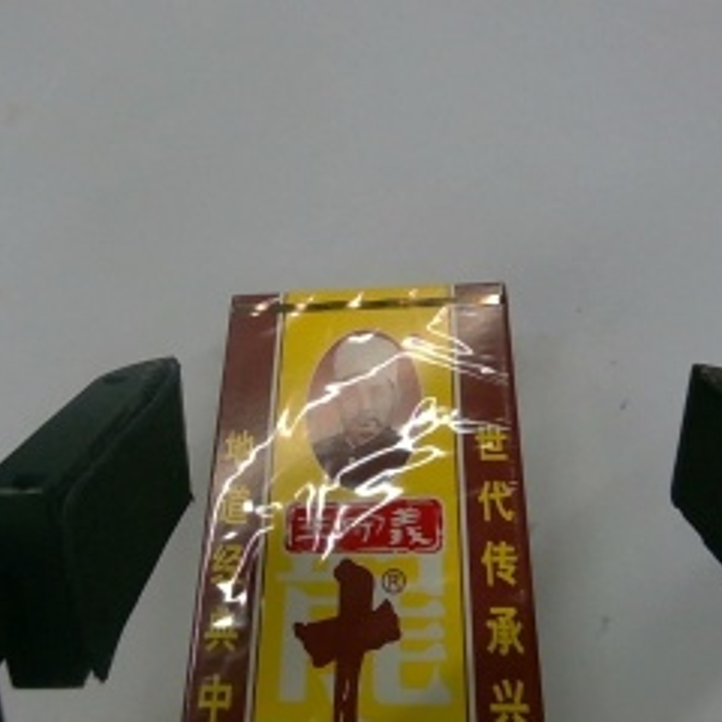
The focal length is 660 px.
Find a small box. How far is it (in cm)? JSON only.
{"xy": [365, 609], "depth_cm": 11.0}
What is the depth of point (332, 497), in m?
0.119
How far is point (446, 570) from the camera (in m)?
0.112
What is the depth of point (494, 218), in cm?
17.2
